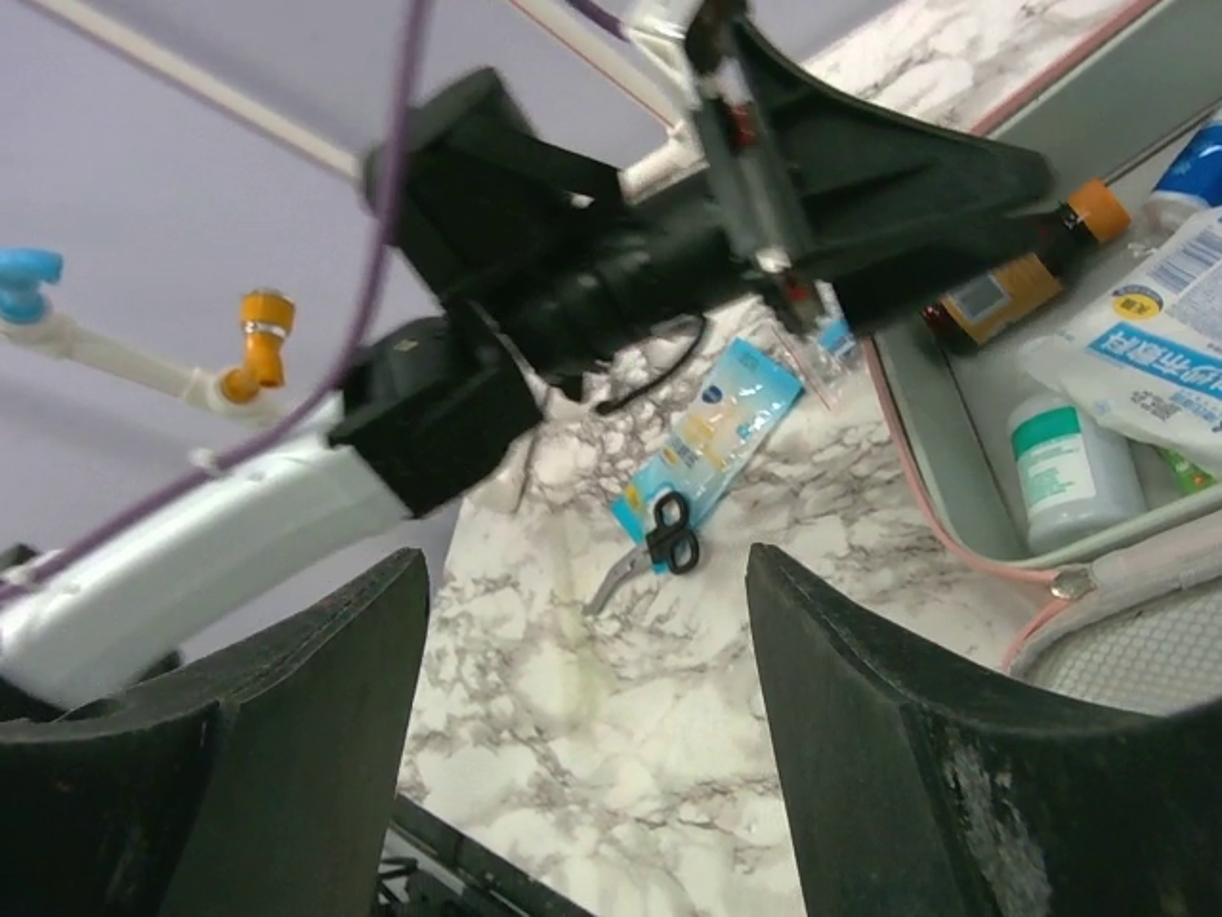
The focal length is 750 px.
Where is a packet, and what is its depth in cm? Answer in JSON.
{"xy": [749, 392], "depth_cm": 55.4}
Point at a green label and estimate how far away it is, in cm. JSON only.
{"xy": [1058, 421], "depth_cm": 32.0}
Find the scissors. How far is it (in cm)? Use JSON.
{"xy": [673, 543], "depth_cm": 55.4}
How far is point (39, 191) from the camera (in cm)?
73.4
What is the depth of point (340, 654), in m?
0.100
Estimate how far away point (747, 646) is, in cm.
47.8
